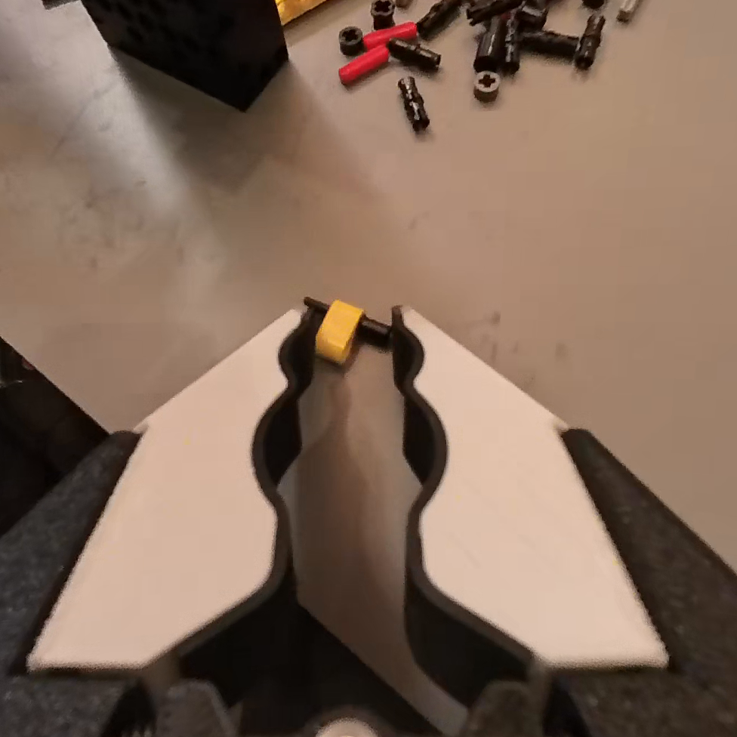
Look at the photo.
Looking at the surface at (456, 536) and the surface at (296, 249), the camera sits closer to the surface at (456, 536).
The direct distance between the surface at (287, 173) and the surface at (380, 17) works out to 5.5 cm.
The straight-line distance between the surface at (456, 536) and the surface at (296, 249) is 10.7 cm.
